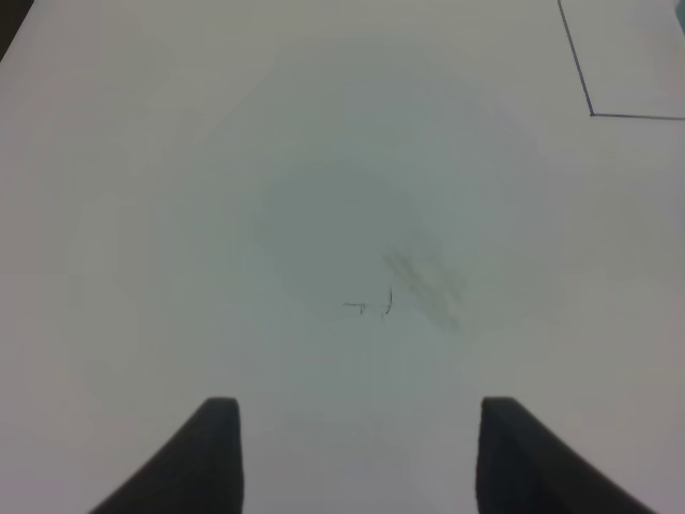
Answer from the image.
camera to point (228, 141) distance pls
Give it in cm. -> about 48.7 centimetres
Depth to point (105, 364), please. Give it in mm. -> about 386 millimetres
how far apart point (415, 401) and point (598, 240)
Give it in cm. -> about 17.3 centimetres
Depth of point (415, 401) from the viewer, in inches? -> about 14.8 inches
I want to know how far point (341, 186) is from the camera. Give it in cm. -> about 46.4 centimetres
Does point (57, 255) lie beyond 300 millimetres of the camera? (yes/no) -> yes
